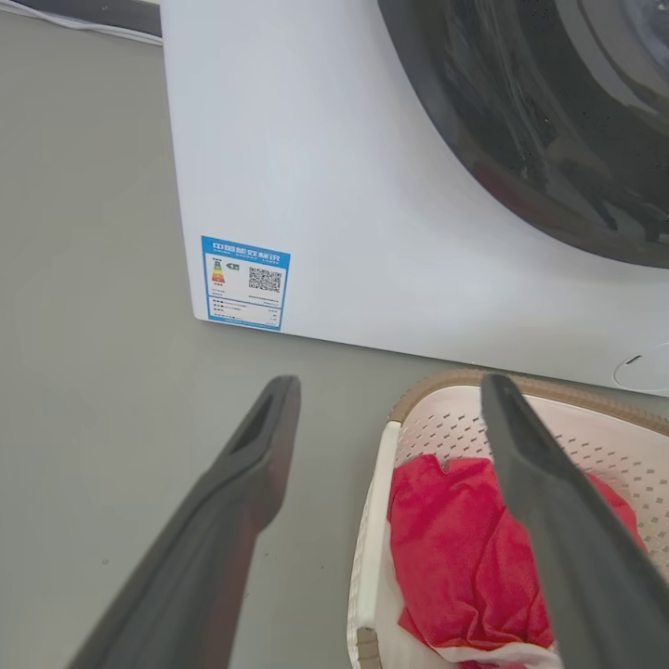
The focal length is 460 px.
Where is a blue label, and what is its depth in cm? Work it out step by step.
Position in the image: (246, 282)
Edges: (204, 278), (284, 290)
Span in pixels = sqrt((284 - 204)^2 + (290 - 278)^2) = 81 px
Actual span: about 7.2 cm
Depth = focal length * actual span / span in pixels = 460 * 7.2 / 81 = 40.9 cm
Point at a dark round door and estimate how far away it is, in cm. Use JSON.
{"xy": [639, 139], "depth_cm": 27.5}
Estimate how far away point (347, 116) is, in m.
0.300
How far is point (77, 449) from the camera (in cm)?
36.7
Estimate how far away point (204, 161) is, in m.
0.324
